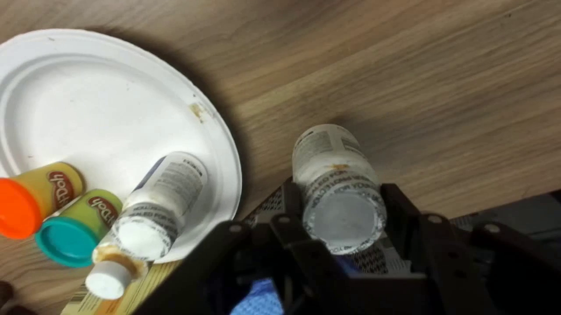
### Can the hand, opened 70 mm, get around the white pill bottle near (334,174)?
Options: No | Yes
Yes

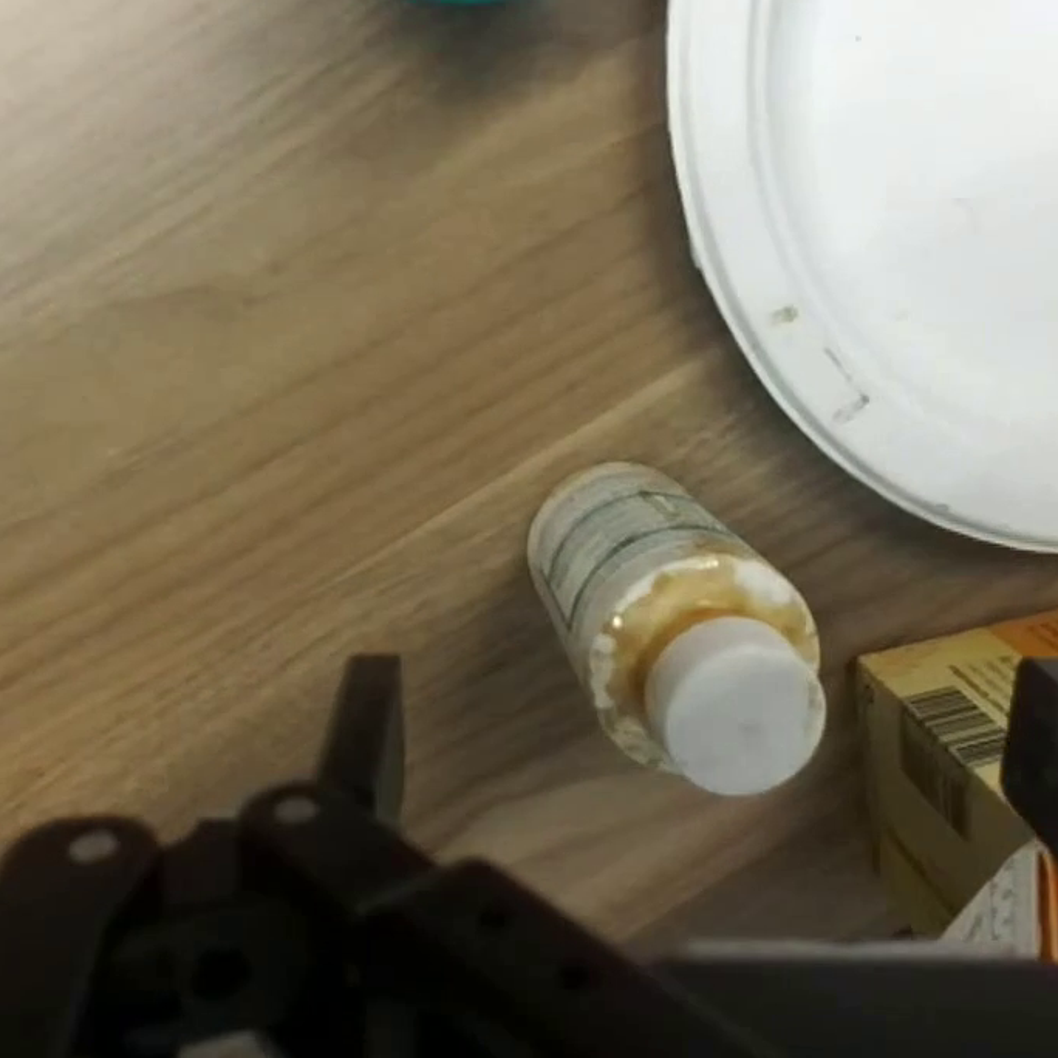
### Can the hand, opened 16 mm, get around the white cap near (733,684)?
Options: Yes | No
No

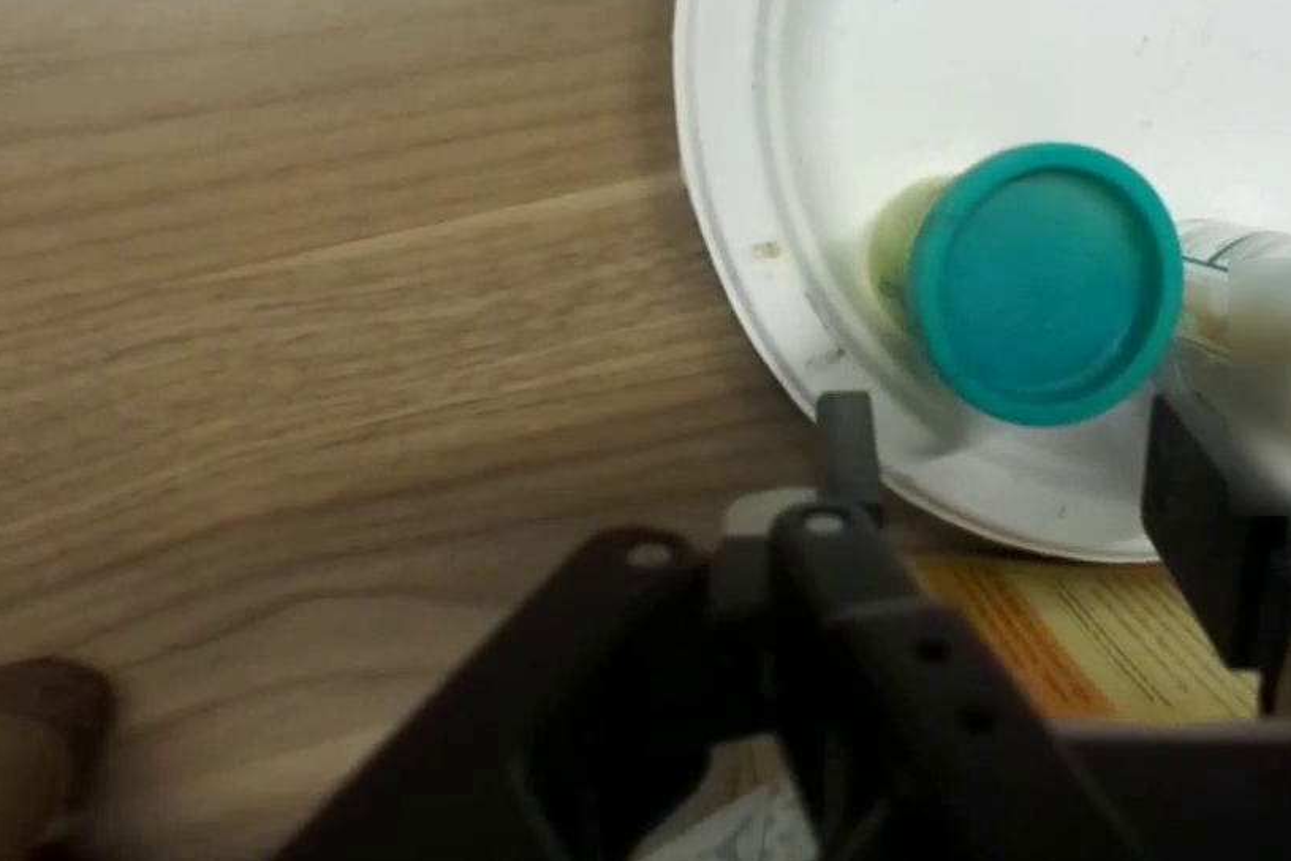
### Can the hand, opened 120 mm, get around the teal lid near (1044,263)?
Options: Yes | No
Yes

